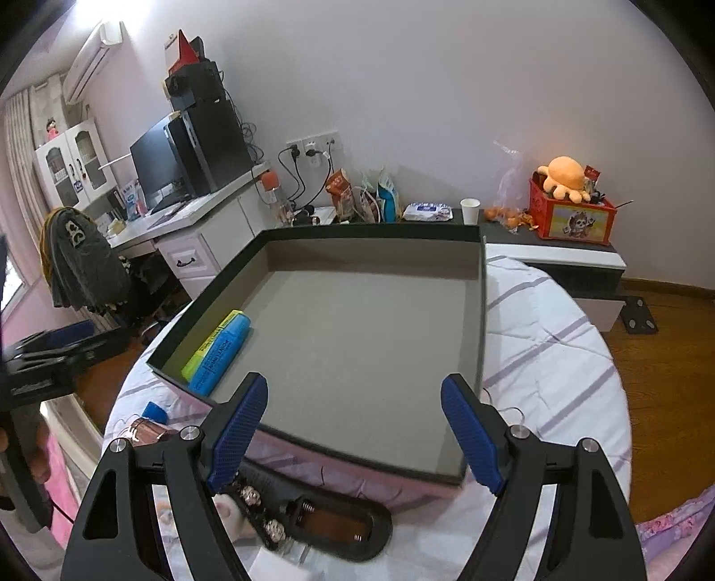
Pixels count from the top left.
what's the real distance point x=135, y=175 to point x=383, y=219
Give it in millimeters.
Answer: approx. 1804 mm
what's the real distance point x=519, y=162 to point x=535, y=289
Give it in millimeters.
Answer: approx. 797 mm
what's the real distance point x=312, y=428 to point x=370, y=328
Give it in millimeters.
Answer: approx. 108 mm
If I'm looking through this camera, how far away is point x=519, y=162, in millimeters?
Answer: approx. 738 mm
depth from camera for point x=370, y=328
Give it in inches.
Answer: approx. 10.2 in
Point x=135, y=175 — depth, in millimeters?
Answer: approx. 1339 mm
